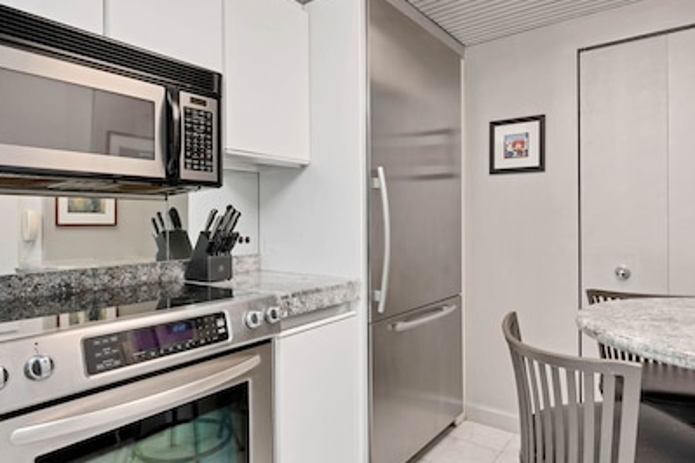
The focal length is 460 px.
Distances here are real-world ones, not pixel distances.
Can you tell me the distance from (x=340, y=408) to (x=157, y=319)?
99 centimetres

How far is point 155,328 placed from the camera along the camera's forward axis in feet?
4.09

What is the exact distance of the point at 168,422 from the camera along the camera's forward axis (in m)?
1.30

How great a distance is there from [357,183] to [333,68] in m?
0.56

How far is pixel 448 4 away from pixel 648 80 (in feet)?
3.67

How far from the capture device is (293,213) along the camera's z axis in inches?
90.2

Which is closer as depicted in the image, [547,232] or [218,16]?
[218,16]

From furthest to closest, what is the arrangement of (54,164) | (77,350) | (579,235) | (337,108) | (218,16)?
1. (579,235)
2. (337,108)
3. (218,16)
4. (54,164)
5. (77,350)

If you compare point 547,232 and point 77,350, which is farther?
point 547,232

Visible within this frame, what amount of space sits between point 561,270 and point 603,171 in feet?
1.96

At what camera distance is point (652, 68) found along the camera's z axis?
2353mm

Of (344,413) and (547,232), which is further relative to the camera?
(547,232)

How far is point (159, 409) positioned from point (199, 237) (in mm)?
864

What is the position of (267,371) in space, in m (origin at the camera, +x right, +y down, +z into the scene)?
(-0.28, 0.48, 1.59)

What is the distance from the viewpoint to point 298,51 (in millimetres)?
2143

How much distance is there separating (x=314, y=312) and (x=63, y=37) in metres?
1.25

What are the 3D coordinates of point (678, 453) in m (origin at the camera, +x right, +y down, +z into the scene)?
(0.73, 0.49, 1.02)

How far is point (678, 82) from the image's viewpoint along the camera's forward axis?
2.29 metres

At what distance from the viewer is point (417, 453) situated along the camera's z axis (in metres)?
2.44

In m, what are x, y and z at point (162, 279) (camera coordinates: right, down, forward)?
(-0.79, 0.20, 1.97)

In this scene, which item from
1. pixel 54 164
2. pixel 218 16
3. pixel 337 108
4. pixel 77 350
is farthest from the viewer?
pixel 337 108

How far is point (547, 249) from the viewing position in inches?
106

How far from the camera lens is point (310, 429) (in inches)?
70.8
